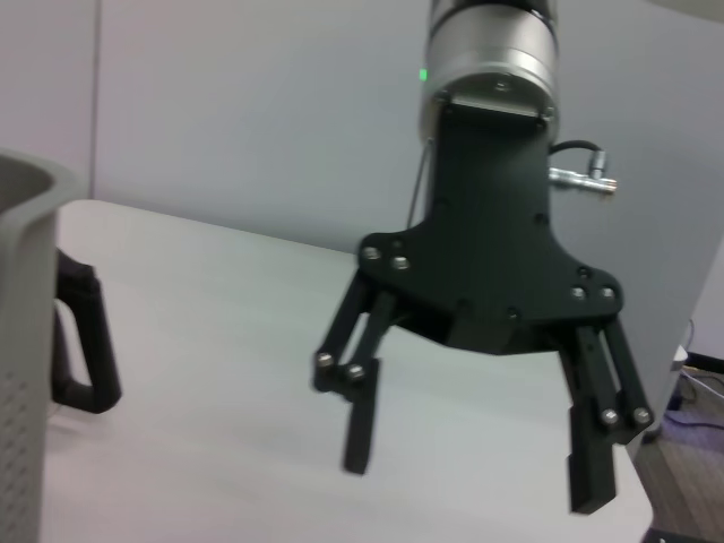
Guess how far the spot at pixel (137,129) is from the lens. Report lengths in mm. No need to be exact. 815
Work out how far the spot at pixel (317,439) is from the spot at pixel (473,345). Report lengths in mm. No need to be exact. 253
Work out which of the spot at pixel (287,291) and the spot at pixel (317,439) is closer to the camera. spot at pixel (317,439)
